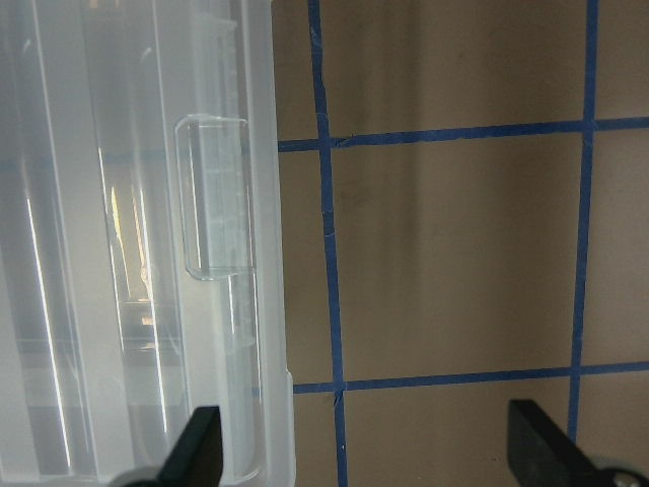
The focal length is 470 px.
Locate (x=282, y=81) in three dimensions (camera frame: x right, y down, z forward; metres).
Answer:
(-0.039, -0.141, 0.412)

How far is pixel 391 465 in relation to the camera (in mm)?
494

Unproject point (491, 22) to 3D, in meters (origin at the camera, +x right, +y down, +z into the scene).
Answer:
(0.141, -0.189, 0.404)

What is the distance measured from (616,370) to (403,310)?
0.226 meters

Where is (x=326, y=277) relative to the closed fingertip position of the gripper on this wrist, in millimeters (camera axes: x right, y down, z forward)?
(-12, -25, 290)

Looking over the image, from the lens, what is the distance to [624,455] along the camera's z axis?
1.621ft

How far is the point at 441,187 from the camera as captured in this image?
0.433 m

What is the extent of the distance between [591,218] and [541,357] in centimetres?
14.4

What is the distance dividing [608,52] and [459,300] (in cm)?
25.6

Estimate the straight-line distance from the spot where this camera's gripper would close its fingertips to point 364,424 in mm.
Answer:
348

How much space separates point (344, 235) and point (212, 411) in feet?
1.016

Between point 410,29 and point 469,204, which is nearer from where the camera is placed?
point 410,29

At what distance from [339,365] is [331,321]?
4.8 centimetres

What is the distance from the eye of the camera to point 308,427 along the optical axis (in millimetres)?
483

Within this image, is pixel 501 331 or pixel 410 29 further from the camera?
pixel 501 331

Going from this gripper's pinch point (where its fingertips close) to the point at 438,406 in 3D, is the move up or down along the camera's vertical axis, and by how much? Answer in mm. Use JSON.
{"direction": "down", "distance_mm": 108}

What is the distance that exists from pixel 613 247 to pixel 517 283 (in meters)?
0.095

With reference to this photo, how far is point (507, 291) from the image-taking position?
17.89 inches

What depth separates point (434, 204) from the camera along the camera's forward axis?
1.430ft

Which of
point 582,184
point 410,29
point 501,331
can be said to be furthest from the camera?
point 501,331

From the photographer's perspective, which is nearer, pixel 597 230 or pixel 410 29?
pixel 410 29

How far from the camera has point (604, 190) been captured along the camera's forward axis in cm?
43.4

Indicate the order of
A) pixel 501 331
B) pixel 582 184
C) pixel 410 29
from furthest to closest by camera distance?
pixel 501 331 → pixel 582 184 → pixel 410 29

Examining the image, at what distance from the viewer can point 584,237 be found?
0.444 meters

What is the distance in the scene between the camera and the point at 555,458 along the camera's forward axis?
0.114 m

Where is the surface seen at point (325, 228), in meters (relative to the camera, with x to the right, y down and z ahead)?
(-0.002, -0.014, 0.440)

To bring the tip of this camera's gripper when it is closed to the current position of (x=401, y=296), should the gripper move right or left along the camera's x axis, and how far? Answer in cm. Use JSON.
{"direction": "right", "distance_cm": 6.0}
